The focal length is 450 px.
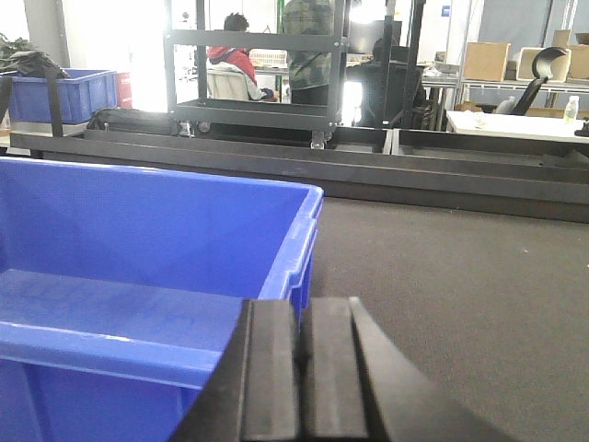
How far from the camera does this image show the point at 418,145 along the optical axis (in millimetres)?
1816

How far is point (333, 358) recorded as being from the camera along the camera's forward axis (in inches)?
3.50

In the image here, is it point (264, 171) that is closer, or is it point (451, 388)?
point (451, 388)

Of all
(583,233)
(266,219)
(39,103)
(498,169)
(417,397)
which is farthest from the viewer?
(39,103)

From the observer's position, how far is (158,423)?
289 millimetres

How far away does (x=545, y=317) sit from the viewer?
2.001 ft

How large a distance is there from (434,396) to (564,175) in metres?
1.18

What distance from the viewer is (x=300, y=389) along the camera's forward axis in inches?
3.26

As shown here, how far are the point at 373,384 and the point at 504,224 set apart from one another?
3.048 feet

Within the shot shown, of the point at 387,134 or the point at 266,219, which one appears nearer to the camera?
the point at 266,219

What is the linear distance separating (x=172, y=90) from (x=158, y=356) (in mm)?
1719

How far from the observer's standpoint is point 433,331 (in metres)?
0.56

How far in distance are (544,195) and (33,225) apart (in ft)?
3.08

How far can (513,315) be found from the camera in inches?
23.97

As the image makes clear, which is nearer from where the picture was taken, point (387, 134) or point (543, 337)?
point (543, 337)

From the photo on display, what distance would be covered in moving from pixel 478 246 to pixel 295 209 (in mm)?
414

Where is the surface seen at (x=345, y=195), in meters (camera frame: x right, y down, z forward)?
(0.114, -0.021, 1.012)

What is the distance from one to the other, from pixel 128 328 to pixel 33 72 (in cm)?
138.6

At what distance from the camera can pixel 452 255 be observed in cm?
77.2

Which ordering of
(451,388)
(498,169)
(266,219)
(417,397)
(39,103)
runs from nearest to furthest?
1. (417,397)
2. (451,388)
3. (266,219)
4. (498,169)
5. (39,103)

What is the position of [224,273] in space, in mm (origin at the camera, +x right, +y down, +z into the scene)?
(-95, 92, 614)

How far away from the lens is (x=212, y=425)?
0.239 ft

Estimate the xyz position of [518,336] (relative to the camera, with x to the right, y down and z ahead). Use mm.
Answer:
(276, 162, 565)
